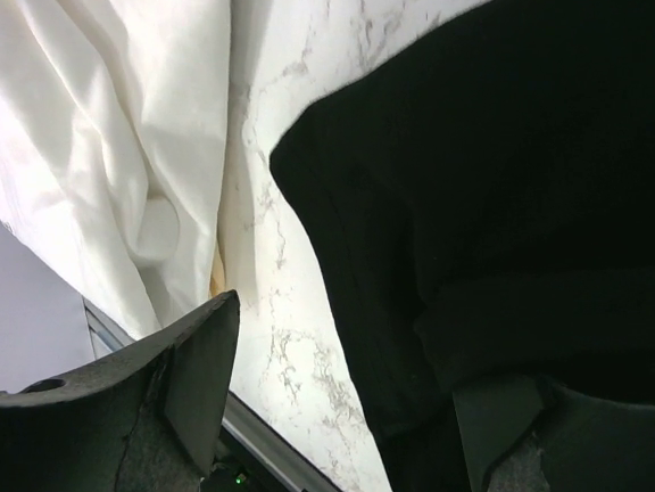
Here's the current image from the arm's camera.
How far does the spot at pixel x=303, y=420 lie from the point of view of this shot? -> 29.1 centimeters or so.
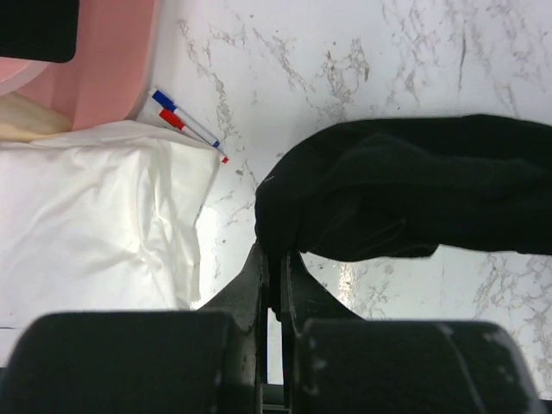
How far does the spot at pixel x=198, y=223 lie from the point of view of this shot? -> 44.8 centimeters or so.
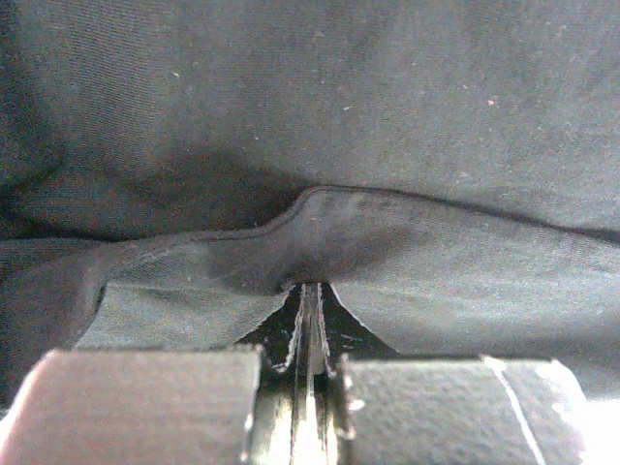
How far does the spot at pixel x=604, y=261 lie from the point of view of this shot? -> 13.4 centimeters or so.
